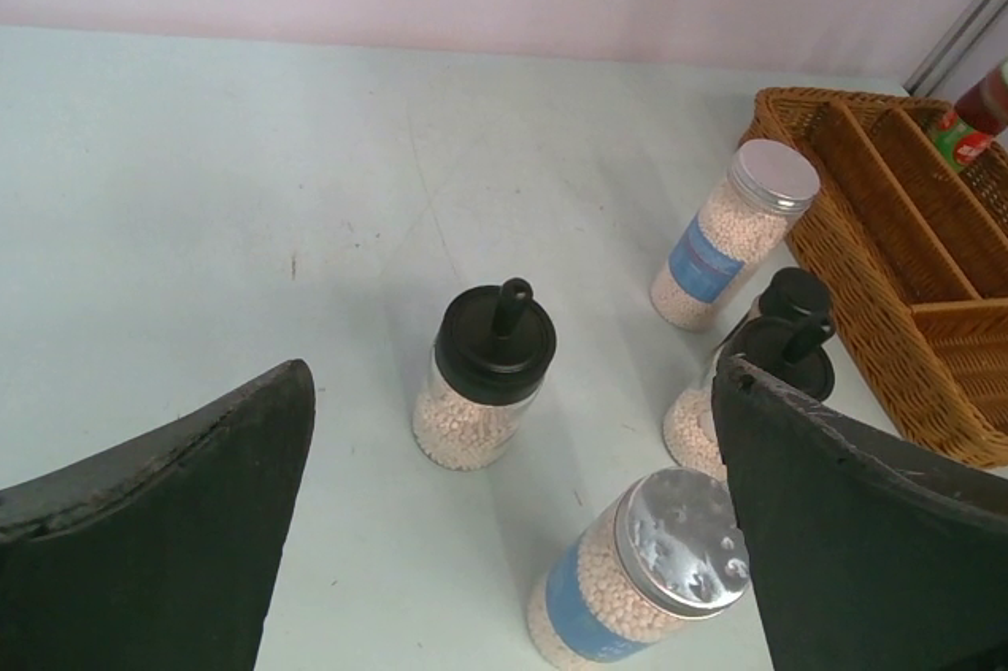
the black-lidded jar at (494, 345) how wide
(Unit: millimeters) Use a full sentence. The black-lidded jar at (494, 345) measures 58 mm across.
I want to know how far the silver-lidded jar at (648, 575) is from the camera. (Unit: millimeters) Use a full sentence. The depth of the silver-lidded jar at (648, 575) is 257 mm.
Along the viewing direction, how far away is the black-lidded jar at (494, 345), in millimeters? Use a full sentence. In this image, the depth of the black-lidded jar at (494, 345) is roughly 344 mm.
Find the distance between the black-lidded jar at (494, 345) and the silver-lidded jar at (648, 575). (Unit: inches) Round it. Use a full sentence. The actual distance between the black-lidded jar at (494, 345) and the silver-lidded jar at (648, 575) is close to 5 in.
